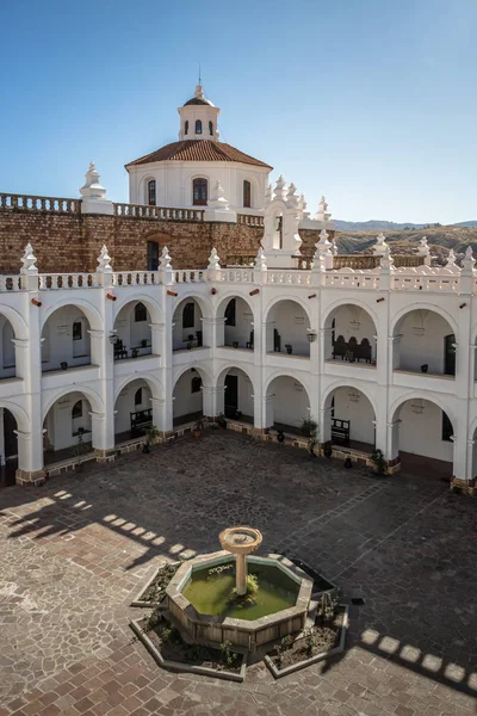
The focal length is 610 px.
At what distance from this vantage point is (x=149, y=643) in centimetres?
1234

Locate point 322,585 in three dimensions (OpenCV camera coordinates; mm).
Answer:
(2011, 5435, 14633)

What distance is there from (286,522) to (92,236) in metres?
13.7

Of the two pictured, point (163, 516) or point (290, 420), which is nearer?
point (163, 516)

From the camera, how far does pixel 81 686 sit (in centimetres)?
1122

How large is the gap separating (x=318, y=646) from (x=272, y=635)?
95 centimetres

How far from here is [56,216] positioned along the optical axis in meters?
23.6

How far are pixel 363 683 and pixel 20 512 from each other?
39.0 ft

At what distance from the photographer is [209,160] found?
31.9 metres

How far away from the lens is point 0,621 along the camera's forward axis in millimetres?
13219

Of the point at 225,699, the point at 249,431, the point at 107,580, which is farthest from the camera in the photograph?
the point at 249,431

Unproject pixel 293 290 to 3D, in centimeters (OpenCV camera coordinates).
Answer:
(226, -275, 2492)

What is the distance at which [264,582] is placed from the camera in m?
14.3

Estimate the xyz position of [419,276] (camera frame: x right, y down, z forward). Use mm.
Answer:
(6277, -2838, 21250)

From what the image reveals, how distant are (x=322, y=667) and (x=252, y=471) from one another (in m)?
11.1

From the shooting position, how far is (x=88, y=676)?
11500mm

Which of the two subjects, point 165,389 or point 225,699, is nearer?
point 225,699

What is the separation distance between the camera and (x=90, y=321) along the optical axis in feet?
76.4

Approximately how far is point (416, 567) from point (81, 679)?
8591mm

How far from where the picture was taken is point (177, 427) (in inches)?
1063

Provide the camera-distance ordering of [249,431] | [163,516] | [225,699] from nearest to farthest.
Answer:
[225,699] < [163,516] < [249,431]

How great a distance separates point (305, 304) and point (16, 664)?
54.7ft

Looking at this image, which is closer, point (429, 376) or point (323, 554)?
point (323, 554)
